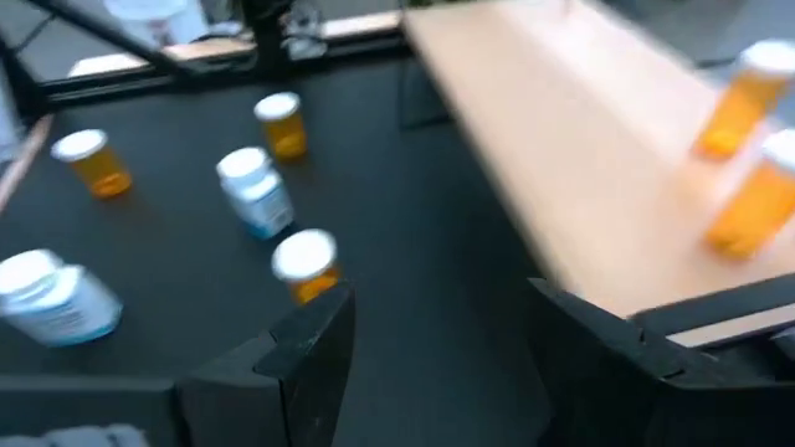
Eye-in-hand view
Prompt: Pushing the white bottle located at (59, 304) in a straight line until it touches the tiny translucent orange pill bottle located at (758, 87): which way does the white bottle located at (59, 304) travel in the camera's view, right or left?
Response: Right

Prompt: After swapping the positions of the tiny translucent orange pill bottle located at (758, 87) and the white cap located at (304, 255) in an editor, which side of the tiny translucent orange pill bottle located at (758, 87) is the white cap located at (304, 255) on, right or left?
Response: Right

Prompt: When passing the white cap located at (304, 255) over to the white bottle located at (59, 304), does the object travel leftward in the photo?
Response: Yes

